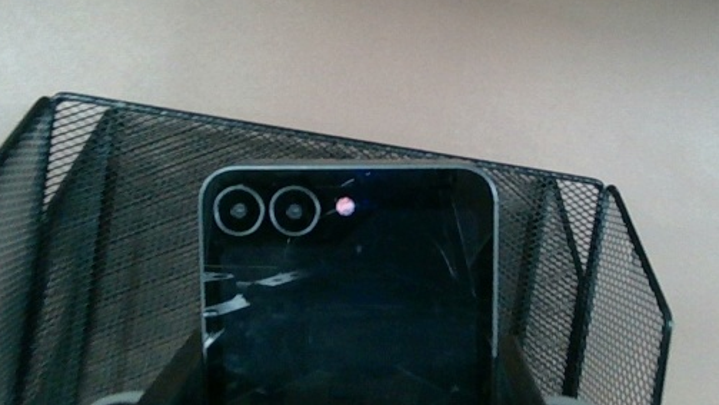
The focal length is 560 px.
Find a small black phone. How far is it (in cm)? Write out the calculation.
Pixel: (349, 274)
Opposite edges: (203, 327), (495, 327)
Apparent span = 495 − 203 = 292 px
Physical span ≈ 7.1 cm
Depth = focal length × physical span / apparent span = 560 × 7.1 / 292 = 13.6 cm
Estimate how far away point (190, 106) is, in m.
0.289
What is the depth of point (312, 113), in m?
0.301
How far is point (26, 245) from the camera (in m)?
0.209
